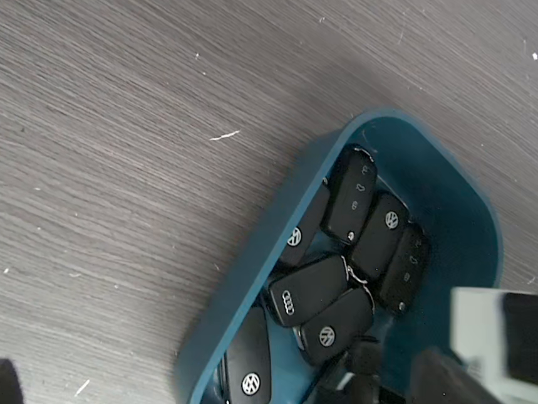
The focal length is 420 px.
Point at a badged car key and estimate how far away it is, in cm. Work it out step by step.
Pixel: (307, 288)
Edge pixels: (300, 268), (320, 311)
Size in the image = sqrt((320 - 300)^2 + (311 - 268)^2) = 47 px
Real size: about 3.2 cm
Depth = focal length * real size / size in the image = 420 * 3.2 / 47 = 28.6 cm
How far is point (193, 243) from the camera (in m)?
0.289
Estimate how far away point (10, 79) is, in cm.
25.4
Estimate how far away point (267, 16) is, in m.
0.325
